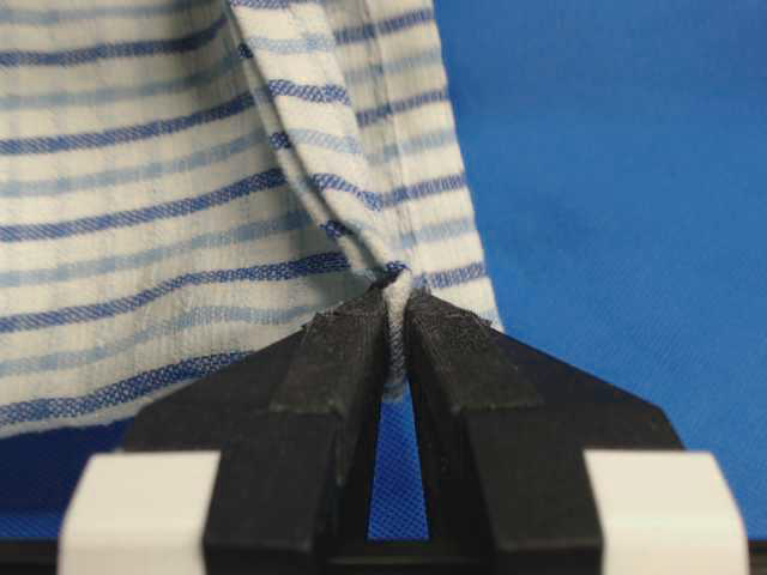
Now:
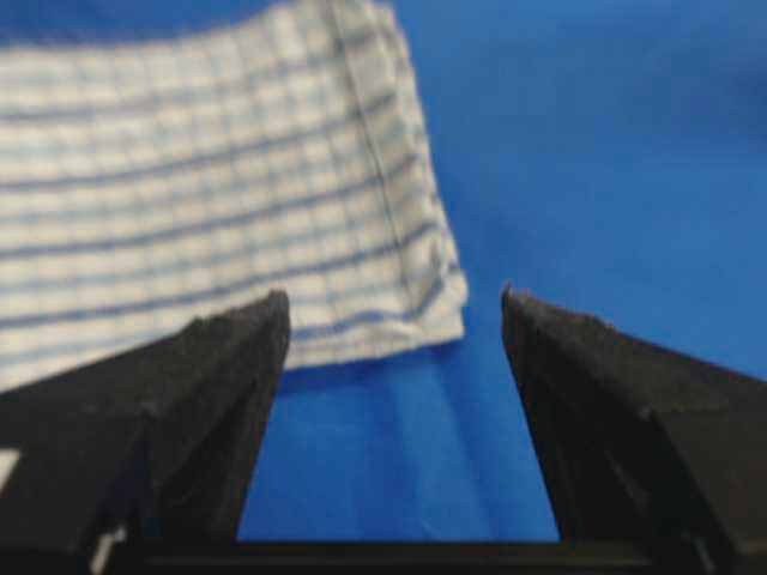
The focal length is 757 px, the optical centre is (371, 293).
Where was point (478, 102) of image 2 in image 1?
[536, 38]
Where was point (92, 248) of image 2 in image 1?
out of view
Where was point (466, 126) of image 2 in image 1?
[519, 71]
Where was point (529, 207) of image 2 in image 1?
[603, 186]
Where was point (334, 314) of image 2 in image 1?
hidden
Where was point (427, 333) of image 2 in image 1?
hidden
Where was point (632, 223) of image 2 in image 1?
[745, 211]
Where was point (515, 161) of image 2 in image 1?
[586, 120]
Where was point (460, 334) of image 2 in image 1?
hidden
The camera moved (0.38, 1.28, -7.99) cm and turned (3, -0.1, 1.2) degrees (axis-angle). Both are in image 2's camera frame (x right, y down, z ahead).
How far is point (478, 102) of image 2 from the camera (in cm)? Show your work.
In image 1: (536, 38)
Lens distortion: small
Without the rotation = (536, 38) rotated by (-3, 0.1, -1.2) degrees = (530, 78)
Disparity in x = 530 − 478 = 52 px
Pixels from centre = 530 − 371 = 159 px
Depth = (focal length × move right − pixels from centre × move ahead) / disparity = (757 × 0.38 − 159 × (-7.99)) / 52 = (287.66 − (-1270.41)) / 52 = 1558.07 / 52 = 30.0 cm
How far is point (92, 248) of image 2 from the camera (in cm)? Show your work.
In image 1: out of view, so can't triangulate
Depth by eye ≈ 28.3 cm
